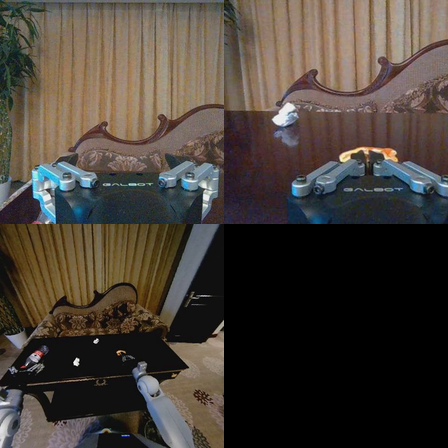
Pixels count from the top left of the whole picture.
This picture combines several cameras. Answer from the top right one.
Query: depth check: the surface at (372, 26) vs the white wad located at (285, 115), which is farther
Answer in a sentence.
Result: Depth comparison of the surface at (372, 26) and the white wad located at (285, 115): the farther is the surface at (372, 26).
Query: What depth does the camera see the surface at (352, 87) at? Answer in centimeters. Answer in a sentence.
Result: The distance between the lens and the surface at (352, 87) is 222.3 centimeters.
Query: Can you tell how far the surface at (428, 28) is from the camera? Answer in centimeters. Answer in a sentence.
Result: Looking through the camera, the surface at (428, 28) is about 193.7 centimeters away.
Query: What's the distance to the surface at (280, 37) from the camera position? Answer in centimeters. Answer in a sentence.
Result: The z-distance from the camera to the surface at (280, 37) is 235.3 centimeters.
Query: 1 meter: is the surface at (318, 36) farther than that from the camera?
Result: Yes
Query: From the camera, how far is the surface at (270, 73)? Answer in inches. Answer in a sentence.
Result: From where the picture was taken, the surface at (270, 73) is about 97.6 inches away.
